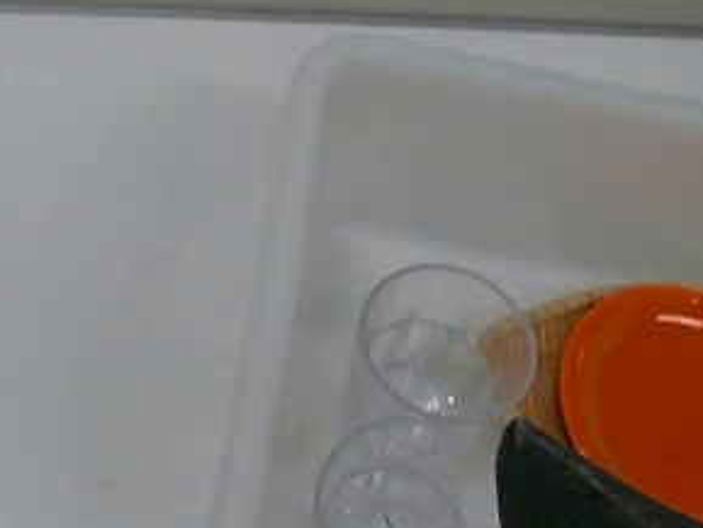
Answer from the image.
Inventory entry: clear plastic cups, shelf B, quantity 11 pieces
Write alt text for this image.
Clear cups and an orange plate in a whitish plastic bin, seen from above.

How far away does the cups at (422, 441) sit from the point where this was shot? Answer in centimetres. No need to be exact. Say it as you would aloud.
fifty-one centimetres

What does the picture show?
It shows a pale plastic bin holding two transparent cups, an orange plate and a tan woven-looking item, with part of a dark gripper in view.

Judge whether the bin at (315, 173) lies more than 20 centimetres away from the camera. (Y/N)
Y

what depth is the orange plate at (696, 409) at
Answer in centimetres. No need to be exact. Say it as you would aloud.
fifty-two centimetres

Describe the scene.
A translucent whitish bin sits on a white surface. Inside it are two clear cups, an orange plate and a tan, woven-looking item partly under the plate. A dark gripper finger reaches in from the bottom right.

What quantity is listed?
The listed quantity is 11 pieces.

